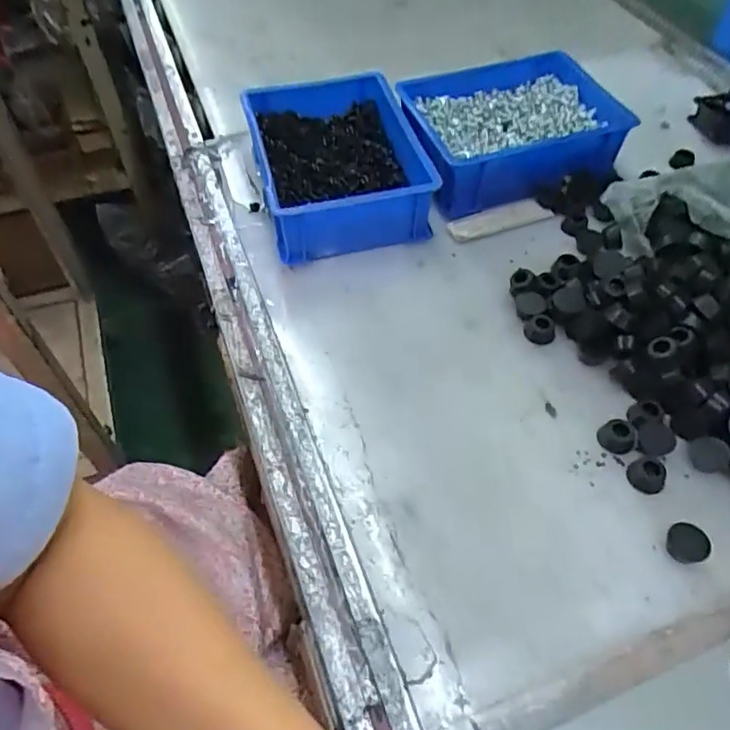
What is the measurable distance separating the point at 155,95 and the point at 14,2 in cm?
86.1

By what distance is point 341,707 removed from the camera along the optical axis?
0.329 meters

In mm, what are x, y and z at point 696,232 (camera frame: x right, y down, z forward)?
(269, -108, 482)

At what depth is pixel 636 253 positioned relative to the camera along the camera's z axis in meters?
0.524

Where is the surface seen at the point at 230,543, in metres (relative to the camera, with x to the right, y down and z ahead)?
(-0.105, 0.140, 0.466)

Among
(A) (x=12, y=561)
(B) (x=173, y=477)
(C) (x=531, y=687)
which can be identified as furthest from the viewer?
(B) (x=173, y=477)

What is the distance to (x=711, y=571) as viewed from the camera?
37.1cm

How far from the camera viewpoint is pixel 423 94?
604 millimetres

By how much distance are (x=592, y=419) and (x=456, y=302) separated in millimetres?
143

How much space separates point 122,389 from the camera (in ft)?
4.346

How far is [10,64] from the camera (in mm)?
1209

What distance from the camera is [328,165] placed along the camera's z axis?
57.8 cm

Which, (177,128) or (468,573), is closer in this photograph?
(468,573)

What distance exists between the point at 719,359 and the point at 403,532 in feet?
0.882

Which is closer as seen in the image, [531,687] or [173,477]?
[531,687]

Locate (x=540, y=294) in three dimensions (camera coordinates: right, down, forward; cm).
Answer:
(14.6, -5.9, 49.6)

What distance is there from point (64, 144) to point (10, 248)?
0.294 m

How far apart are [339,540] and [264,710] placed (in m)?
0.138

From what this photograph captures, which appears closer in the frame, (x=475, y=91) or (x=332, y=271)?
(x=332, y=271)

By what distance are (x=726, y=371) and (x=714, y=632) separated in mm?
182

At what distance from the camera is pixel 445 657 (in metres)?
0.345

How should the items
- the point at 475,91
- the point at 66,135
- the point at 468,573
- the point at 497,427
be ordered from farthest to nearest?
1. the point at 66,135
2. the point at 475,91
3. the point at 497,427
4. the point at 468,573

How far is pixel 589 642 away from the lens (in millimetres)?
347
